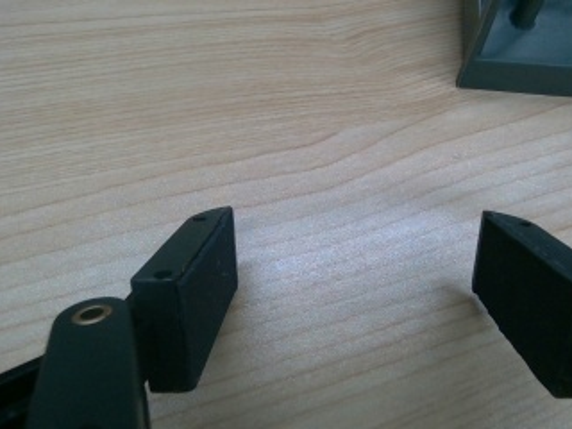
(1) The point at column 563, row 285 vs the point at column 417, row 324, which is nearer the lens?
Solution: the point at column 563, row 285
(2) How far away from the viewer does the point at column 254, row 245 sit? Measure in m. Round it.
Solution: approximately 0.12 m
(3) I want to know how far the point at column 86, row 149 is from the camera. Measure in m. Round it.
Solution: approximately 0.14 m
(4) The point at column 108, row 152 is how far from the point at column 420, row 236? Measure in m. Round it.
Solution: approximately 0.11 m
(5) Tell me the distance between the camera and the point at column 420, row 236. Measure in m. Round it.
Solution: approximately 0.12 m
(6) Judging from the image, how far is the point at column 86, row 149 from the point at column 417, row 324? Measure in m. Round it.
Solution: approximately 0.12 m
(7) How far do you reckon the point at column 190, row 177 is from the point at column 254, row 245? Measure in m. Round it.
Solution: approximately 0.03 m
